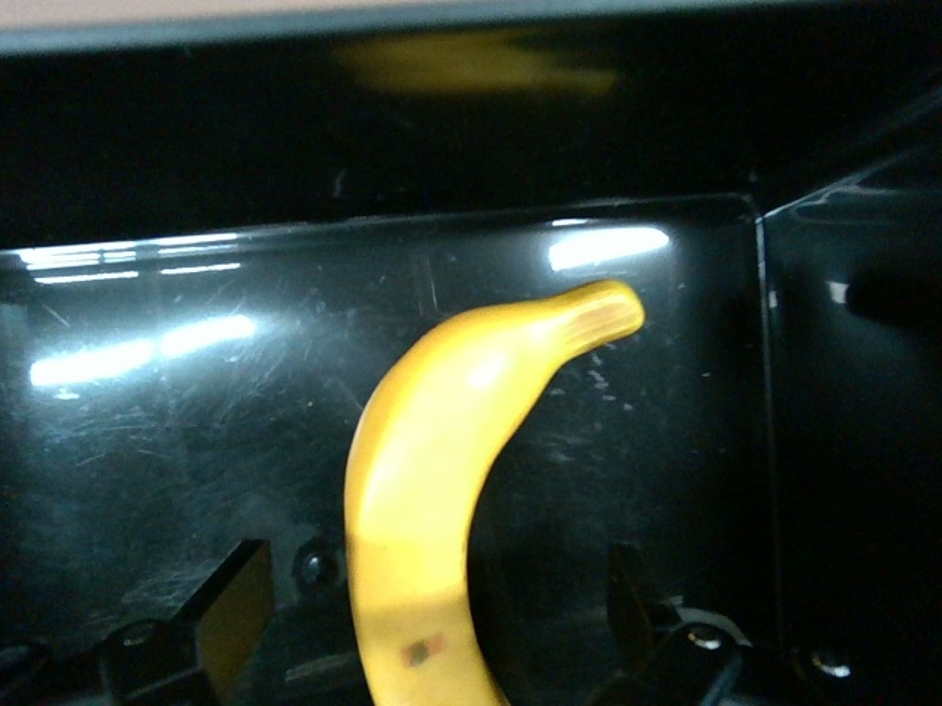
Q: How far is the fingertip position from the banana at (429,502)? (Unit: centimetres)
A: Approx. 3.1 centimetres
